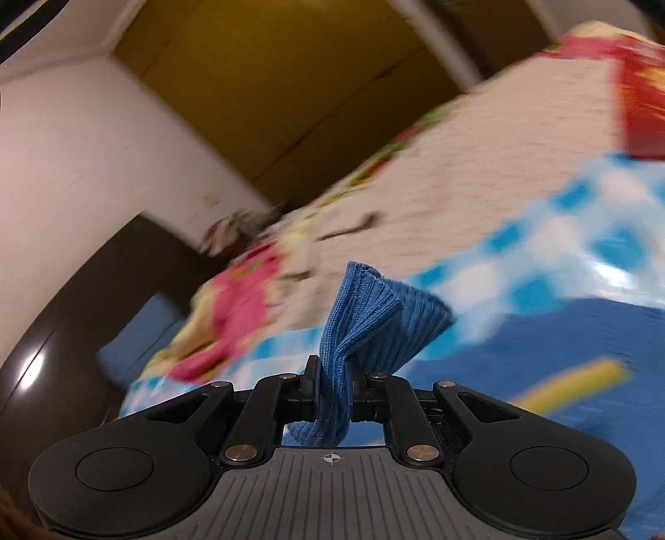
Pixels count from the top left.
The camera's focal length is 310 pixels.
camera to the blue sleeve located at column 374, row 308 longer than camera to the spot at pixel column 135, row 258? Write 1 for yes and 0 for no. 0
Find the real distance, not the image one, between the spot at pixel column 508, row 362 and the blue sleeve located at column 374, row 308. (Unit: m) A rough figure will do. The real-world distance between the spot at pixel column 508, row 362 and the blue sleeve located at column 374, row 308 is approximately 0.19 metres.
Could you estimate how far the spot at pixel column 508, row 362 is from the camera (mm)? The camera is separated from the spot at pixel column 508, row 362 by 239 millimetres.
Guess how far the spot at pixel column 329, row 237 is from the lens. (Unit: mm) The distance between the lens and the spot at pixel column 329, row 237 is 682 millimetres.
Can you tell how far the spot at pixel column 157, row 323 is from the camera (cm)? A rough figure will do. Measured from the camera, the spot at pixel column 157, row 323 is 99 centimetres away.
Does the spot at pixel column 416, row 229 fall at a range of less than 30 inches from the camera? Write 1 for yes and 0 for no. 1
